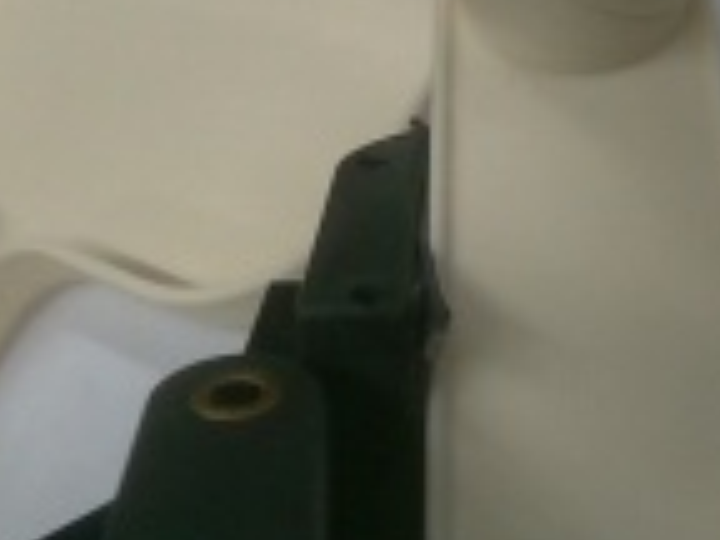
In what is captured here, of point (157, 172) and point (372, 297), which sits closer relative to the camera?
point (372, 297)

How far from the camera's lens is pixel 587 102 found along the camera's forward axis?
94mm

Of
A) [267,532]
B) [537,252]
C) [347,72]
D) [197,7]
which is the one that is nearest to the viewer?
[267,532]

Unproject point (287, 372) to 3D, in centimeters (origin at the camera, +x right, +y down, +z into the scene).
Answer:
(-0.5, 0.7, 7.7)

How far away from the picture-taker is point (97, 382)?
0.230 metres

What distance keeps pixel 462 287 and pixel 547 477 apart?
0.054ft

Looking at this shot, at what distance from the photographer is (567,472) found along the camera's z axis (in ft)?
0.255

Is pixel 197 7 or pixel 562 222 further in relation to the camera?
pixel 197 7

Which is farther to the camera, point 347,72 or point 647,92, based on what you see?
point 347,72

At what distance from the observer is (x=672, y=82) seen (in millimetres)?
95

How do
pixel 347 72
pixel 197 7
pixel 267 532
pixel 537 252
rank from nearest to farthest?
1. pixel 267 532
2. pixel 537 252
3. pixel 347 72
4. pixel 197 7

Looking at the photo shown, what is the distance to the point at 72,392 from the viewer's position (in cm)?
23.1

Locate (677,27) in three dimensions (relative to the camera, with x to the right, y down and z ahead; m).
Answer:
(0.030, -0.023, 0.099)

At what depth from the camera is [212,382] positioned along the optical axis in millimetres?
76

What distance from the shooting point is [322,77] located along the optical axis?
244mm

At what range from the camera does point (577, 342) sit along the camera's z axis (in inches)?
3.25

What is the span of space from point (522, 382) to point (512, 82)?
0.030 meters

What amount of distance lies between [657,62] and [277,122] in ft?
0.505

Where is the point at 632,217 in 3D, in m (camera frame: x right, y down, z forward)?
(0.022, -0.004, 0.088)

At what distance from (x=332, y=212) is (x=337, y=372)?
18 mm

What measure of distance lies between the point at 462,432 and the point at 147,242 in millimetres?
171

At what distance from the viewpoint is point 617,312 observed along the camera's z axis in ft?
0.274
